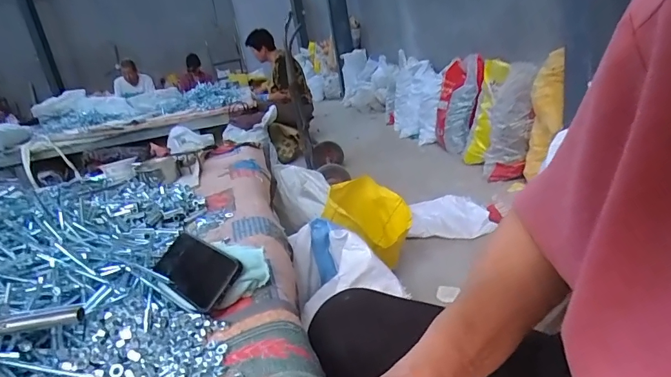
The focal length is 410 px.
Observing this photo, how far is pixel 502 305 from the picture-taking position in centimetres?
32.5

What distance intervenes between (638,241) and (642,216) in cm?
1.3

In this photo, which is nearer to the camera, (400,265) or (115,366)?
(115,366)

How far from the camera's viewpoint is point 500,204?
1.135 metres

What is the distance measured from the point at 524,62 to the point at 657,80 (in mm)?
1977

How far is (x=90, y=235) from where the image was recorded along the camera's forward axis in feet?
2.203

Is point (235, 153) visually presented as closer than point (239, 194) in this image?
No

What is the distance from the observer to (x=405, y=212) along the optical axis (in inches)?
49.48

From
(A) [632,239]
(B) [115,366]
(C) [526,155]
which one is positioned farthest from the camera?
(C) [526,155]

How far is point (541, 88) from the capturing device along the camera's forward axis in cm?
166.2

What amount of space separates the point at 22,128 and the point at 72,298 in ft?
7.464

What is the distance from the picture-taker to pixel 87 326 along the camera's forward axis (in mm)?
502

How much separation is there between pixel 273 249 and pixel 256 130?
2084 millimetres

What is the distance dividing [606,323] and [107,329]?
49.3cm

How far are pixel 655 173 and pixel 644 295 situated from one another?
2.43 inches

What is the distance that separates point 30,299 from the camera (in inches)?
20.51

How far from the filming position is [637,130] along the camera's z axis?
20.3 cm

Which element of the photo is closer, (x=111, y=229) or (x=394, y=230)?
(x=111, y=229)

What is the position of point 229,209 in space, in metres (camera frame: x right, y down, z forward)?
(-0.227, 0.045, 0.886)

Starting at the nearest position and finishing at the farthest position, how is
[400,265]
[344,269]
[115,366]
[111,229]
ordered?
[115,366], [111,229], [344,269], [400,265]

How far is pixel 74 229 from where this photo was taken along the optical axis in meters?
0.652

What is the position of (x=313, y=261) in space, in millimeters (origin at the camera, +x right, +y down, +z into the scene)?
(-50, 169, 966)

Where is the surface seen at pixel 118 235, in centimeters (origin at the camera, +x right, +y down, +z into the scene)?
(-39.8, 8.7, 75.9)
